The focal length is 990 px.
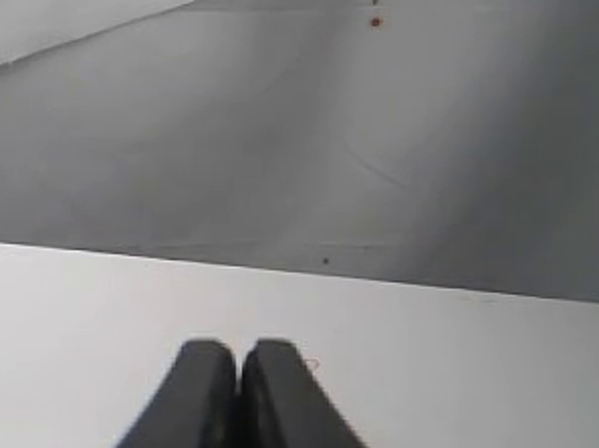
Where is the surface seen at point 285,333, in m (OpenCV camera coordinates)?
(-0.009, 0.068, 0.623)

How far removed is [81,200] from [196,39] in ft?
0.677

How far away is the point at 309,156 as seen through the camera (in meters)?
0.996

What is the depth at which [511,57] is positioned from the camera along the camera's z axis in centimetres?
96.9

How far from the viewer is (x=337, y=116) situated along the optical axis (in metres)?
0.979

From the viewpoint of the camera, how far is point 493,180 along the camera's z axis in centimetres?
102.2

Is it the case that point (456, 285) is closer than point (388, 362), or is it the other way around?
point (388, 362)

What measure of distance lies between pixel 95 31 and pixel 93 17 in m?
0.014

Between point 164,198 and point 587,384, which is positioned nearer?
point 587,384

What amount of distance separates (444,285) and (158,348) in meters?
0.534

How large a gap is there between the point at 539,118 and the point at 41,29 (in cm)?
49.0

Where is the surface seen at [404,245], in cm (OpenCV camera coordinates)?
(10.8, 2.2, 104.4)

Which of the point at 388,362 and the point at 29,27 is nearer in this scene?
the point at 388,362

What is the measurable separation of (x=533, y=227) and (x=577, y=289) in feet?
0.293

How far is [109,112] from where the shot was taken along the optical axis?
3.140 feet

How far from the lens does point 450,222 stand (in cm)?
103.7

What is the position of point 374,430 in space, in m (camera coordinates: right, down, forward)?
(0.039, 0.109, 0.536)

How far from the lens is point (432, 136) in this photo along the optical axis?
99.6 centimetres

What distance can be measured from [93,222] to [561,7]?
504mm

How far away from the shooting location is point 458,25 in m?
0.952

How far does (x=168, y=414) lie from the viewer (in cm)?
10.2
